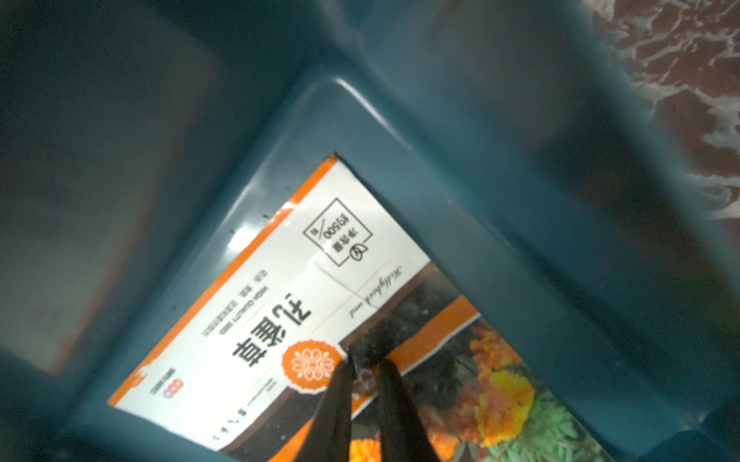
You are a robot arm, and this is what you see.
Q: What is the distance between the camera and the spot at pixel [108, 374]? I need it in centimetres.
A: around 9.9 centimeters
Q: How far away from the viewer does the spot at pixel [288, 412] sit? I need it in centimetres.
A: around 9.5 centimeters
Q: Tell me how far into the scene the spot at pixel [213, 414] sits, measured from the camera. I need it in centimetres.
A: around 9.6 centimeters
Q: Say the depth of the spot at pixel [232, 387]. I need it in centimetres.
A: around 9.5 centimeters
